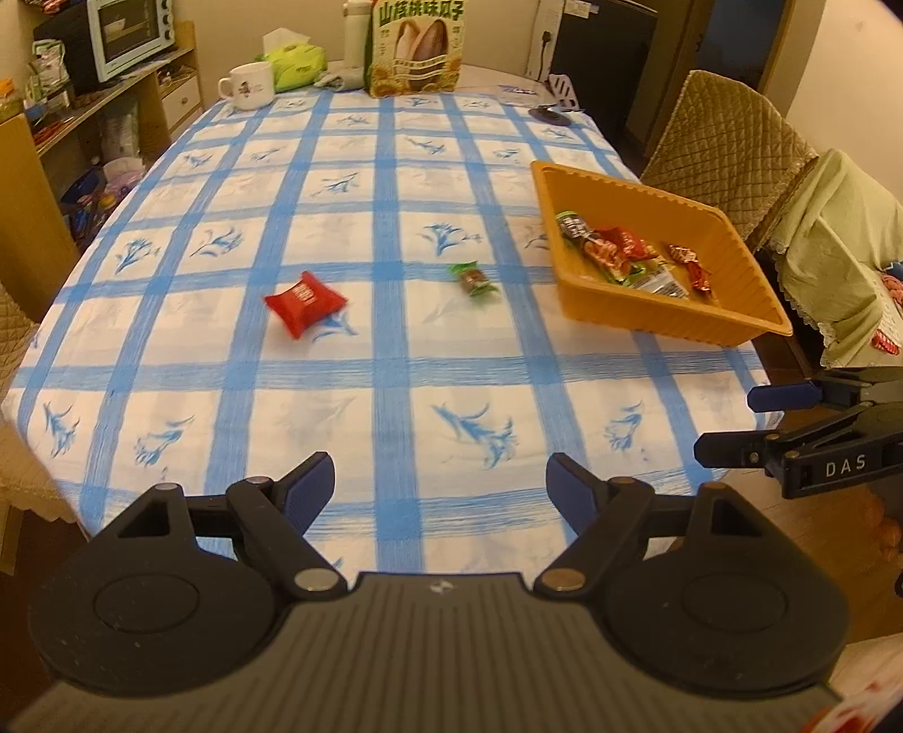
Work out how far the green tissue pack is from the camera's viewpoint. Reply in plain English. Its depth is about 67.4 cm.
Which has the lower depth value, the orange tray or the large seed bag? Reply in plain English. Should be the orange tray.
Teleop here, how wide is the red snack packet so I can set the jaws? Reply in plain English. Maybe 3.9 cm.
the small green-wrapped candy vs the white mug, which is further away
Reply in plain English. My answer is the white mug.
